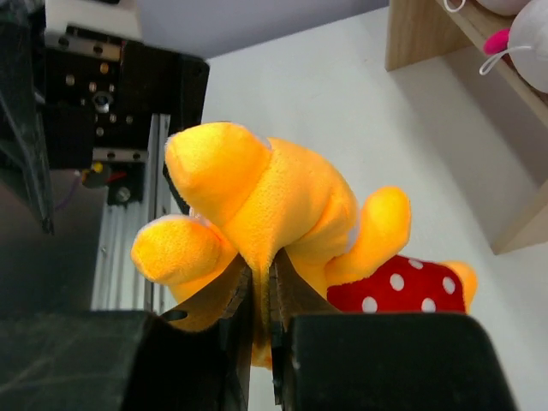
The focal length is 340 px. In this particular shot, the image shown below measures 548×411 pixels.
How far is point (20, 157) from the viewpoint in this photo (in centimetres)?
20.4

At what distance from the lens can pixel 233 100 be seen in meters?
0.683

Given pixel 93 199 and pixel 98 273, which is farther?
pixel 93 199

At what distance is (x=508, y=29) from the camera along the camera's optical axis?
11.68 inches

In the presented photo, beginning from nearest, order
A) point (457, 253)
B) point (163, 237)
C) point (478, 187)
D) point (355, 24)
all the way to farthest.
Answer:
point (163, 237) → point (457, 253) → point (478, 187) → point (355, 24)

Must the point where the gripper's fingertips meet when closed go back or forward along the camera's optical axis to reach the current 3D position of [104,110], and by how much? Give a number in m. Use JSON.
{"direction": "forward", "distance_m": 0.106}

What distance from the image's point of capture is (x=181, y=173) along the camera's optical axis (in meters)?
0.116

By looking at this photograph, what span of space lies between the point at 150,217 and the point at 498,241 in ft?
1.726

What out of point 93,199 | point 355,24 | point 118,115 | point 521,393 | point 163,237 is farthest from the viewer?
point 355,24

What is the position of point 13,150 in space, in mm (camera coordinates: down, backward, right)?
(-35, -205, -161)

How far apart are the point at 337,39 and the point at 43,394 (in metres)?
0.781

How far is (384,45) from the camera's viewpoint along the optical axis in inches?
26.12

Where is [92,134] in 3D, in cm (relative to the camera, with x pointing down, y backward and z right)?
(-5.5, -24.9, -13.6)

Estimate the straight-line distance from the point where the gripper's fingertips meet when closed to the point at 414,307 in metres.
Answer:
0.082

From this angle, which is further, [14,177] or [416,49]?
[416,49]

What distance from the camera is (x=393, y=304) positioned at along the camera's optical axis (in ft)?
0.536

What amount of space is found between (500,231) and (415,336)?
1.656 ft

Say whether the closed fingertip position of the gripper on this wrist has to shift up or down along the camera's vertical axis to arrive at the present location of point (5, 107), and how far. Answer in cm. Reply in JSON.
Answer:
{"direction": "up", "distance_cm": 7.6}

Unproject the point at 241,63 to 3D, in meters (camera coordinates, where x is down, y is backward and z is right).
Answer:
(-0.313, -0.733, -0.074)

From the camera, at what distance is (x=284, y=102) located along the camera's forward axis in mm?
649

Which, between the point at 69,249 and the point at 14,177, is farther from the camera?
the point at 69,249

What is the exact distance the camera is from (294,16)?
751mm

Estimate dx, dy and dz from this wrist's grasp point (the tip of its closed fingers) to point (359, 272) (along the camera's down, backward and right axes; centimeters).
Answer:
(1.0, -0.6, 4.3)

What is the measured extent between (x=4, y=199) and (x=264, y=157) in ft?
2.592

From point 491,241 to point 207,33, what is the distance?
696 mm

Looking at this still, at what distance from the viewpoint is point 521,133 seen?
0.510 meters

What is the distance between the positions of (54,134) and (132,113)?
0.187 ft
